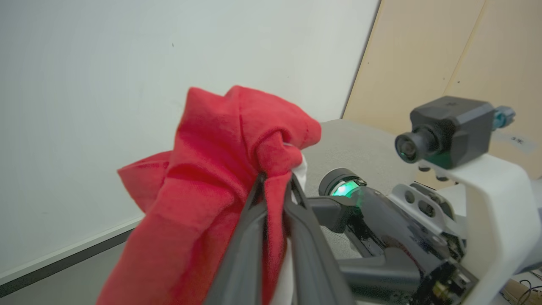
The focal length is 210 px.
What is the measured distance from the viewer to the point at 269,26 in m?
0.761

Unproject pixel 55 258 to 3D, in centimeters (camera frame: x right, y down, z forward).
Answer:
(-56.8, 25.4, 51.2)

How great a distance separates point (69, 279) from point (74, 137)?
40.1 centimetres

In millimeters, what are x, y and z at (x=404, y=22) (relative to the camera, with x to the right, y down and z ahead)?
(697, -732, 1042)

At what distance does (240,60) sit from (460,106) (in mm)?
736

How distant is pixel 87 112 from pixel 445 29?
1.425 m

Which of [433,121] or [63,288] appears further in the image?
[63,288]

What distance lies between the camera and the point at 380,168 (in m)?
0.730

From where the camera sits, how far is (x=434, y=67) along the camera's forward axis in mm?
977

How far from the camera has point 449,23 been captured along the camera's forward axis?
910 millimetres

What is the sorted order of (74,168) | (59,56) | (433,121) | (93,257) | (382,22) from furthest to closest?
(382,22) > (93,257) > (74,168) > (59,56) > (433,121)

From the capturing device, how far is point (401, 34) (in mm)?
1063

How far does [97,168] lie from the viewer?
0.519 metres

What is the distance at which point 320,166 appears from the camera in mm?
651

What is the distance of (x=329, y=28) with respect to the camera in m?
1.071

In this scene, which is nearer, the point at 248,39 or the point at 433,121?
the point at 433,121

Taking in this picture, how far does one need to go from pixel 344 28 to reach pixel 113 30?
1187 millimetres

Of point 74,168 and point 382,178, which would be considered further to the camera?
point 382,178

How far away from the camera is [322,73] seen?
3.933 feet

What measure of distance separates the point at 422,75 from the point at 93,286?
61.59 inches

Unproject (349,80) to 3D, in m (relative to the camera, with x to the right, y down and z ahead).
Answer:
(0.596, -0.621, 1.556)

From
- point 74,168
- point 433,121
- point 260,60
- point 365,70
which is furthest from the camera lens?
point 365,70

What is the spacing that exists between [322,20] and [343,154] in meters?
0.702
